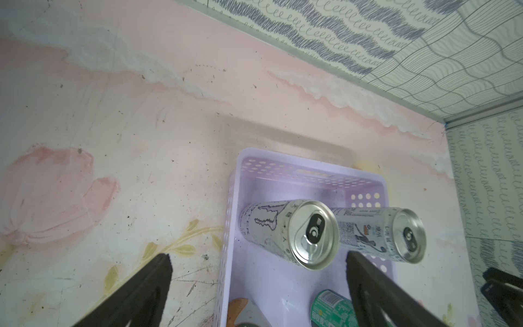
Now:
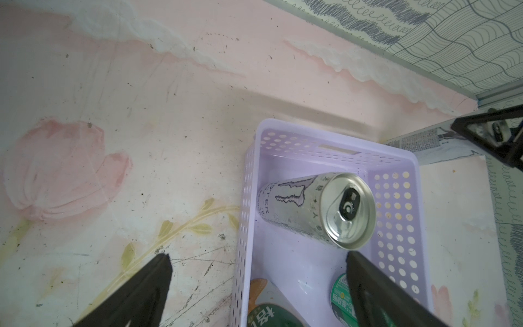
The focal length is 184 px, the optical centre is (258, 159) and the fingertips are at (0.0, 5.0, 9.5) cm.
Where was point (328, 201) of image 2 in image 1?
[295, 226]
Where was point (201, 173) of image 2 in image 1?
[187, 195]
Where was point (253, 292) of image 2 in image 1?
[233, 312]
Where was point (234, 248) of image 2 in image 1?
[217, 269]
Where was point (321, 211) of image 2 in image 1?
[289, 235]
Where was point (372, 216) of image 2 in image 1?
[336, 239]
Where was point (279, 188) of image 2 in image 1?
[258, 211]
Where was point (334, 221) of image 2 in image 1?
[301, 244]
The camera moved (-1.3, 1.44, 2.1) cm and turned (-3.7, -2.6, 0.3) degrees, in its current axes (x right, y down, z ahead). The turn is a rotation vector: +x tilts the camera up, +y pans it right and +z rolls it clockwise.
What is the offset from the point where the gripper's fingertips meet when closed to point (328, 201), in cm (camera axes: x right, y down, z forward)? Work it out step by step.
Same point in image 1: (295, 226)
Lens distortion: small
Without the rotation = (295, 226) rotated by (3.7, 2.6, -0.3) degrees = (303, 213)
Disparity in x = 303 - 328 = -25 px
Pixels from centre = 303 - 258 = 45 px
Depth = (focal length * move right - pixels from centre * move ahead) / disparity = (184 * (-1.3) - 45 * 2.1) / (-25) = (-239.2 - 94.5) / (-25) = -333.7 / (-25) = 13.3 cm
Right of the camera: about 5.1 cm
Down from the camera: about 2.9 cm
Offset = (right, down, depth) - fingertips = (5.1, 2.9, 13.3) - (0.0, 5.0, 9.5) = (5.1, -2.1, 3.8) cm
Between the fingers? no
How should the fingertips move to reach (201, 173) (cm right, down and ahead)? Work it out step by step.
Same point in image 1: (187, 195)
Lens distortion: small, but non-square pixels can throw off triangulation
Depth: about 25.2 cm
Right of the camera: about -7.7 cm
Down from the camera: about 1.8 cm
Offset = (right, down, depth) - fingertips = (-7.7, 1.8, 25.2) - (0.0, 5.0, 9.5) = (-7.7, -3.2, 15.7) cm
Between the fingers? no
